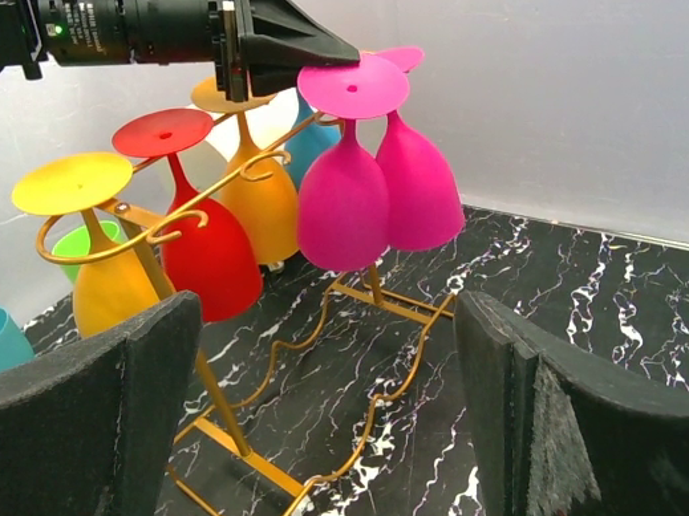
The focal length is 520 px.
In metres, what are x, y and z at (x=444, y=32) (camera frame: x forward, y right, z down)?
(0.730, 0.142, -0.322)

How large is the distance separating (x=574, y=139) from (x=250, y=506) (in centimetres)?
60.4

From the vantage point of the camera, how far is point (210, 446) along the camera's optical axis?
573 mm

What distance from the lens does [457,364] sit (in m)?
0.593

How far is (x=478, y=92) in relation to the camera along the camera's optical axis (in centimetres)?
74.9

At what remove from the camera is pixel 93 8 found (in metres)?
0.322

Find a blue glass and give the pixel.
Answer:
(315, 143)

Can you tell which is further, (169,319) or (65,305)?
(65,305)

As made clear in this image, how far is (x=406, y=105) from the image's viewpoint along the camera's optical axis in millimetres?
837

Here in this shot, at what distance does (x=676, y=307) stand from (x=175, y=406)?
63.1cm

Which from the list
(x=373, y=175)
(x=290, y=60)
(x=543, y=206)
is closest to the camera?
(x=290, y=60)

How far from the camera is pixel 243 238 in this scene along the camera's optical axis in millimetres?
459

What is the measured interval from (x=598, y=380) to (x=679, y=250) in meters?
0.708

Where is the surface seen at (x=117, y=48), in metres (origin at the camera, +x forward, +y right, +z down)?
(0.340, -0.149, -0.138)

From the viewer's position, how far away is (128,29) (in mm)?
333

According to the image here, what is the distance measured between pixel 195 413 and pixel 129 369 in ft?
1.817

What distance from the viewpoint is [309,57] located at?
0.350 m

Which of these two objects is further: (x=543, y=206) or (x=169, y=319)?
(x=543, y=206)
